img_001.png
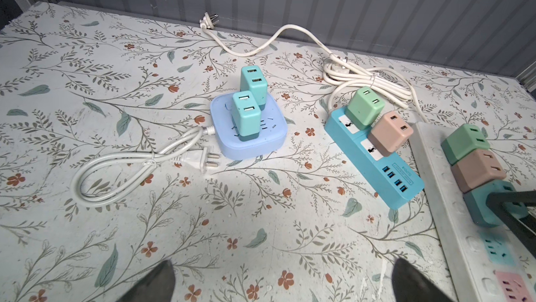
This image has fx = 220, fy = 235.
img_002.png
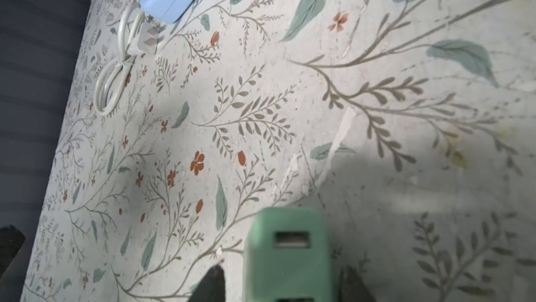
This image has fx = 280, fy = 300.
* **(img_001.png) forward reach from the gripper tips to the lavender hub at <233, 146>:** 18.8 cm.
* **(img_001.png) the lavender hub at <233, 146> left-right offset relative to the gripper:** Left: 5.9 cm.
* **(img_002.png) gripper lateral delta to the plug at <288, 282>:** Right: 0.3 cm.
